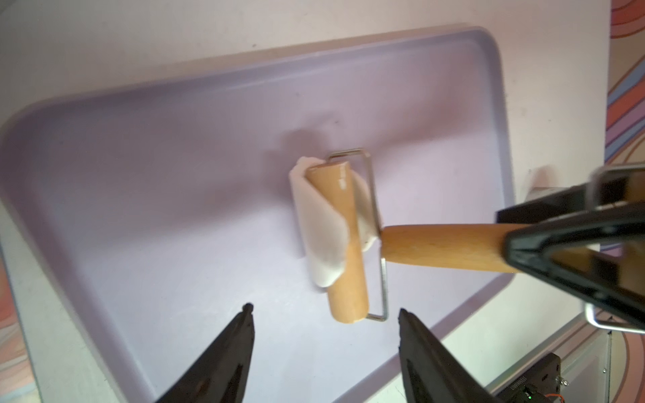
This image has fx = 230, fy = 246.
### Tell me how far into the scene the surface at (299, 84) sits, measured from the camera.
It's 163 millimeters away.

### closer one? the surface at (423, 283) / the surface at (525, 337)
The surface at (423, 283) sits closer.

### Checking: how far is the surface at (430, 66) from my camera right now?
208 millimeters from the camera.

### Which of these two is further from the camera: the surface at (384, 82), the surface at (199, 292)?
The surface at (384, 82) is further.

### Tell me the distance from the viewpoint to the surface at (355, 372).
Close to 208 millimeters.

